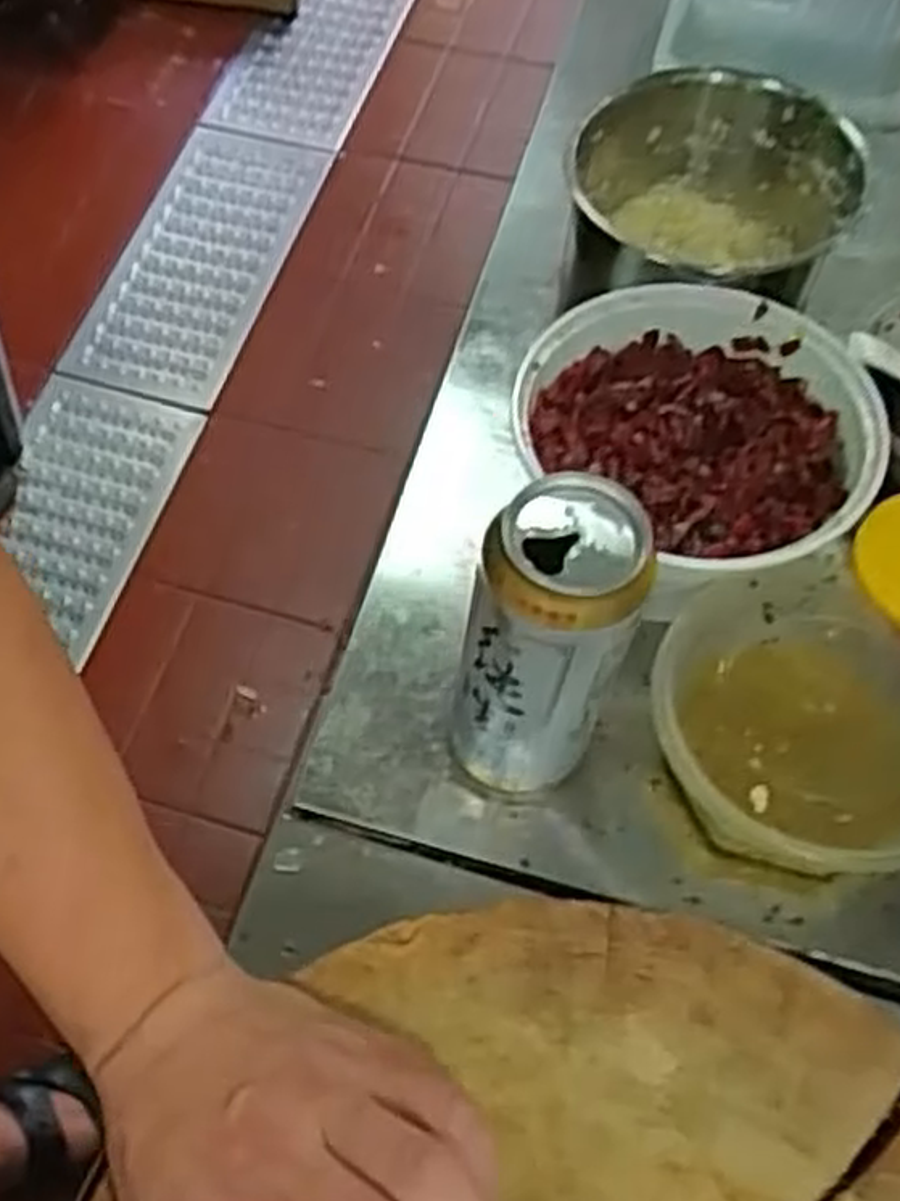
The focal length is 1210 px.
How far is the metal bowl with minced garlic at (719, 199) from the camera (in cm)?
66.7
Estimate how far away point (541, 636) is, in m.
0.48
